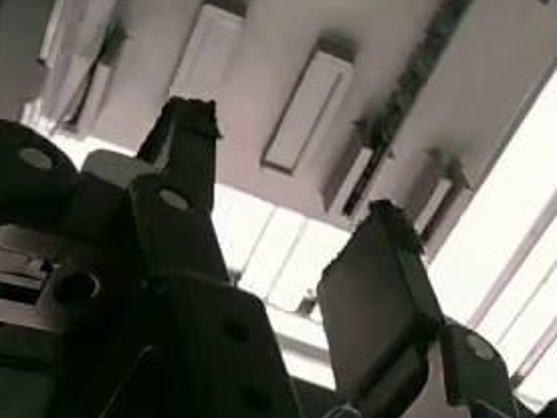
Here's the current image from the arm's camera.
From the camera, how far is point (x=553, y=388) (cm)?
I'd estimate 42.2 centimetres.

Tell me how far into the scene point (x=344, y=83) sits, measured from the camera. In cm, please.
Approximately 32.2 centimetres.

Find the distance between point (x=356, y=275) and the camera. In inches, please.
Close to 5.9 inches.

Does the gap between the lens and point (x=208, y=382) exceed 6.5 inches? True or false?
False

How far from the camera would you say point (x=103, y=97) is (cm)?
33.1 centimetres or so.

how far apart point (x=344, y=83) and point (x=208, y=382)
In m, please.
Approximately 0.255 metres.

